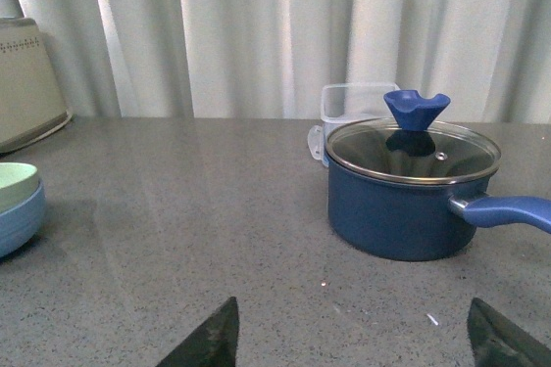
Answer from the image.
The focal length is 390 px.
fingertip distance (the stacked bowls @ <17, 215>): 376 millimeters
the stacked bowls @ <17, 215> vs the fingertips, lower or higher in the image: higher
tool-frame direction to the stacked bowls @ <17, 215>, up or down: down
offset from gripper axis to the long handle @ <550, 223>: right by 151 millimeters, down by 63 millimeters
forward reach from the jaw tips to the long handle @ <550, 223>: 150 millimeters
